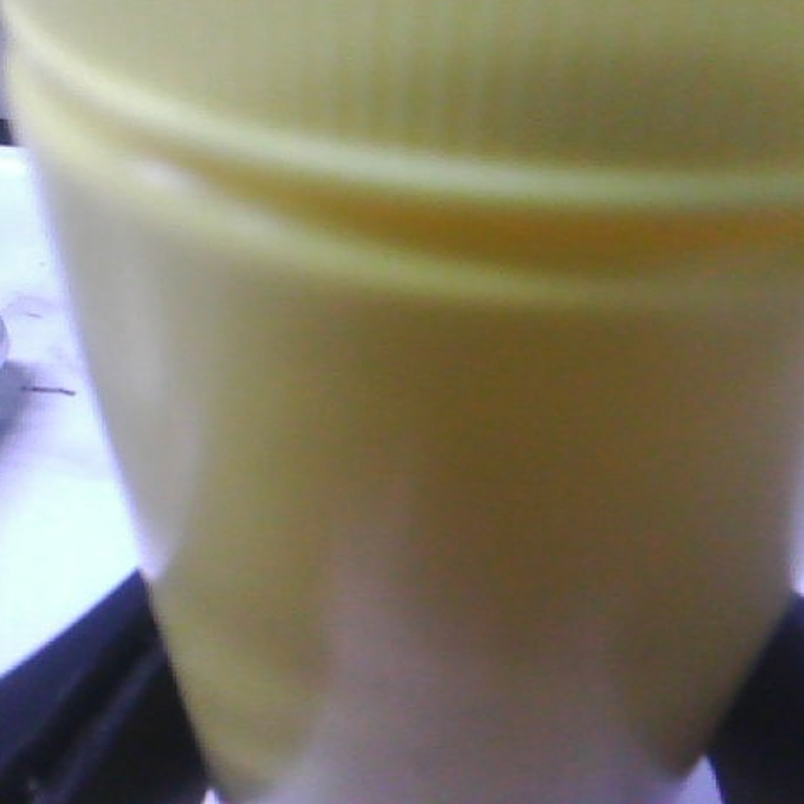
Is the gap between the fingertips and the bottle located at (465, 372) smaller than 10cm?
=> Yes.
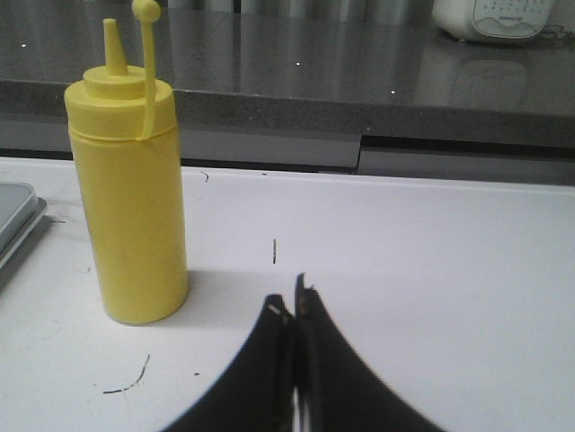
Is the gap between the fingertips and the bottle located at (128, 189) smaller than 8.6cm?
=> No.
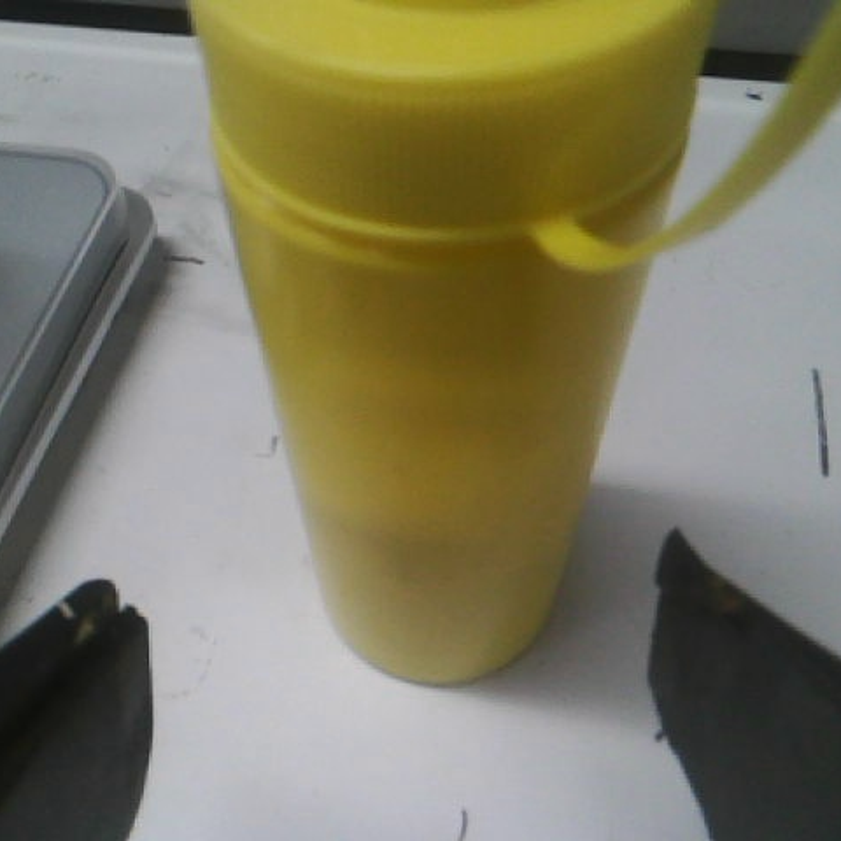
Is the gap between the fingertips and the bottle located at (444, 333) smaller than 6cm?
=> Yes.
